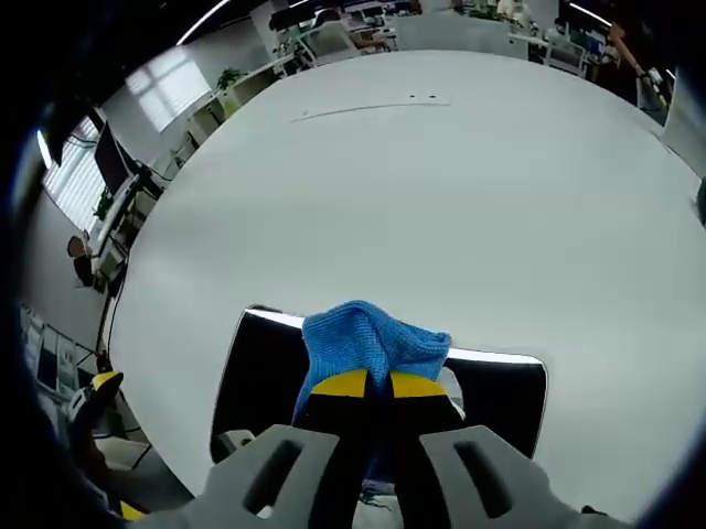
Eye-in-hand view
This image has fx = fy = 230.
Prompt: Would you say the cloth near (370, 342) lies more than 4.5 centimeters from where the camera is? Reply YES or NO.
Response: YES

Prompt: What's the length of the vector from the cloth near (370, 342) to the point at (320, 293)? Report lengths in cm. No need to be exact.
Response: It's about 8 centimeters.

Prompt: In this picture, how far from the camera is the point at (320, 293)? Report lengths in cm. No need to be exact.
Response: Around 17 centimeters.

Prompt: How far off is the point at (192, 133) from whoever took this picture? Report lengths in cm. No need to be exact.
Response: Roughly 282 centimeters.

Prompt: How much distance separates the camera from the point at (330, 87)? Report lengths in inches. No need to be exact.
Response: It's roughly 17 inches from the lens.

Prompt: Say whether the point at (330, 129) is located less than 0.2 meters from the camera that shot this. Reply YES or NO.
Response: NO

